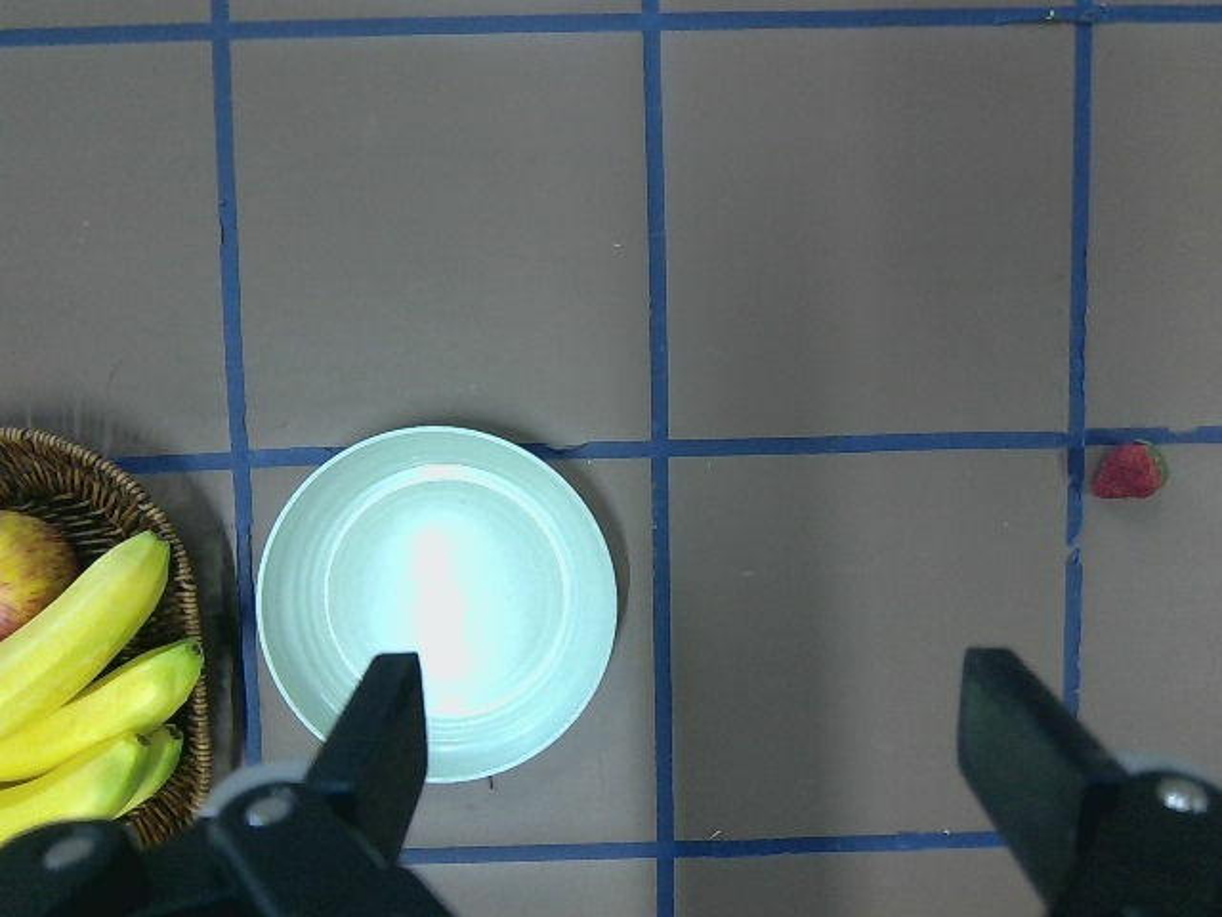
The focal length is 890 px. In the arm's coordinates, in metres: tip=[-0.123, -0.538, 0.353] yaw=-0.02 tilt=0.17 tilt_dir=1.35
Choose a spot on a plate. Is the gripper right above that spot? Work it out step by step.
Plate: at (434, 543)
Where the gripper would land: (642, 496)
Offset right in the image ≈ -0.119 m
Offset up in the image ≈ -0.024 m
Image right, in the arm's axes = (cos(yaw), sin(yaw)) = (cos(-0.02), sin(-0.02)) = (1.000, -0.020)
Image up, in the arm's axes = (-sin(yaw), cos(yaw)) = (0.020, 1.000)
Move = offset right × image right + offset up × image up = -0.119 × (1.000, -0.020) + (-0.024) × (0.020, 1.000) = (-0.119, -0.022) m
New position = tip + move = (-0.123, -0.538) + (-0.119, -0.022) = (-0.242, -0.560) m
Length of the move = √((-0.119)² + (-0.022)²) = 0.121 m
Lined up (within 0.02 m)? 0.121 ≥ 0.02, so no
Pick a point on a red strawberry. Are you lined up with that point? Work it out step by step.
Red strawberry: at (1135, 467)
Where the gripper would land: (642, 496)
Offset right in the image ≈ 0.269 m
Offset up in the image ≈ 0.013 m
Image right, in the arm's axes = (cos(yaw), sin(yaw)) = (cos(-0.02), sin(-0.02)) = (1.000, -0.020)
Image up, in the arm's axes = (-sin(yaw), cos(yaw)) = (0.020, 1.000)
Move = offset right × image right + offset up × image up = 0.269 × (1.000, -0.020) + 0.013 × (0.020, 1.000) = (0.269, 0.008) m
New position = tip + move = (-0.123, -0.538) + (0.269, 0.008) = (0.146, -0.530) m
Length of the move = √(0.269² + 0.008²) = 0.269 m
Lined up (within 0.02 m)? 0.269 ≥ 0.02, so no
